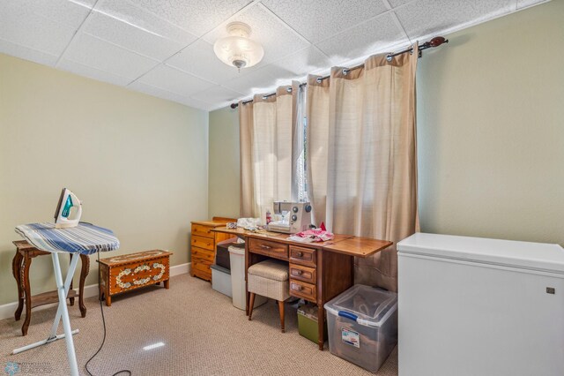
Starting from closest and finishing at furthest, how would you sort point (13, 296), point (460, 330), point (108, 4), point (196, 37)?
point (460, 330) < point (108, 4) < point (196, 37) < point (13, 296)

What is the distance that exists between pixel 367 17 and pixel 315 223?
1819 mm

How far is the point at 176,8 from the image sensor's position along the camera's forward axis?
1.77m

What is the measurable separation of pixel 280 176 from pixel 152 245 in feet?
6.60

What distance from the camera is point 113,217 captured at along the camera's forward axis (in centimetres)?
314

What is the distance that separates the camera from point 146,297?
2938 millimetres

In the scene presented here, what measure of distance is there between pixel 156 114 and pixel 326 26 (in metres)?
2.60

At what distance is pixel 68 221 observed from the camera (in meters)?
1.86

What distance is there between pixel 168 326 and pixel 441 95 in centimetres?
305

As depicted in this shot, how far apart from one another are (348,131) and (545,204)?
151 centimetres

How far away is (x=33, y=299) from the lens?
229 cm

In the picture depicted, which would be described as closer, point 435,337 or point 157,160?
point 435,337

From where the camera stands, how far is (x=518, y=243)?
1654 mm

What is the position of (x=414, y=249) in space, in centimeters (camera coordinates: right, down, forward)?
(80, 37, 156)

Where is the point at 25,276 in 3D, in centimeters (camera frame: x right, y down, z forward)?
(-215, 74, 216)

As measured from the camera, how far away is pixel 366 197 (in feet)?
7.75

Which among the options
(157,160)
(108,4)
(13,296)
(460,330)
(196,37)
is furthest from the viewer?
(157,160)

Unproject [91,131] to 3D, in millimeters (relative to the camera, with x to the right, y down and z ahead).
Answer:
(-2205, -647, 2979)

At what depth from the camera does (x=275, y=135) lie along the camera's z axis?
10.3 ft

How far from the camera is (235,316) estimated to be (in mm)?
2512

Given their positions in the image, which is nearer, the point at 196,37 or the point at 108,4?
the point at 108,4

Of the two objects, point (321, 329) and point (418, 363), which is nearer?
point (418, 363)

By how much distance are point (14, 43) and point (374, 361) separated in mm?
3848
